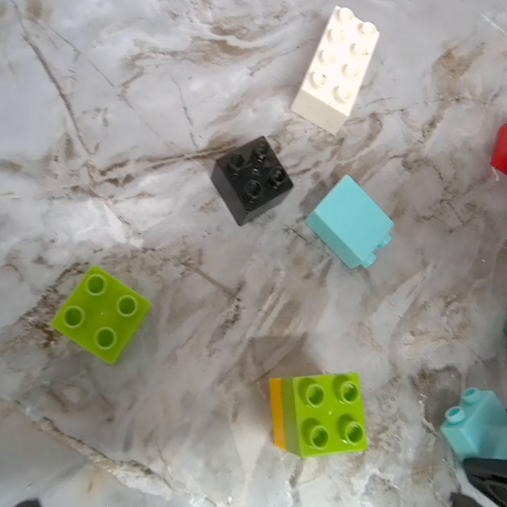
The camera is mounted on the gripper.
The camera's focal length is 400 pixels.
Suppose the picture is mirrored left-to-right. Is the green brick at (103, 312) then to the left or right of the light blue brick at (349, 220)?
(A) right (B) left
(A)
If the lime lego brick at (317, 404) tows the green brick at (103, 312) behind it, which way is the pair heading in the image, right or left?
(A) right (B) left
(A)
